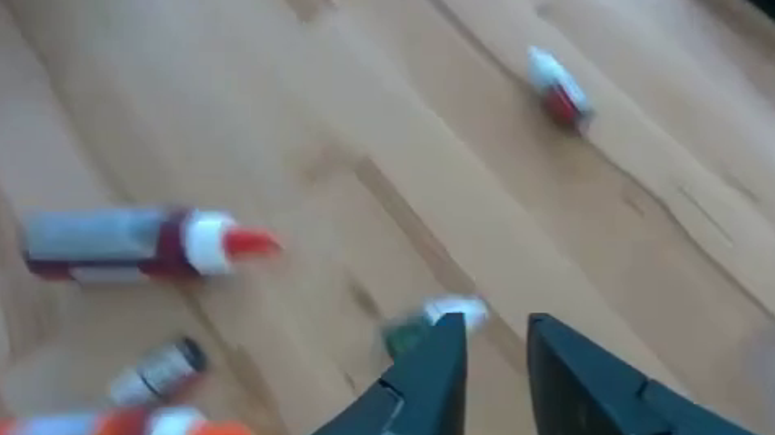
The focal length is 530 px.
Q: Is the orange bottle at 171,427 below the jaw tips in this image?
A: Yes
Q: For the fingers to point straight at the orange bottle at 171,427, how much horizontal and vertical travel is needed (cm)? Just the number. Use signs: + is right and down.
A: (-13.2, +9.3)
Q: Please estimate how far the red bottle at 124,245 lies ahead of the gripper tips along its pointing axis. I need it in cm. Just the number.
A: 13.8
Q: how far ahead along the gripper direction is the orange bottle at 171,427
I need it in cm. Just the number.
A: 8.8
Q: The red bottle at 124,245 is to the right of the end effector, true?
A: No
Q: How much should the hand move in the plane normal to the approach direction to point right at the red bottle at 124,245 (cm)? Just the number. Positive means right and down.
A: (-16.7, +2.8)
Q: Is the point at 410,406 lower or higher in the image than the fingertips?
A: Lower
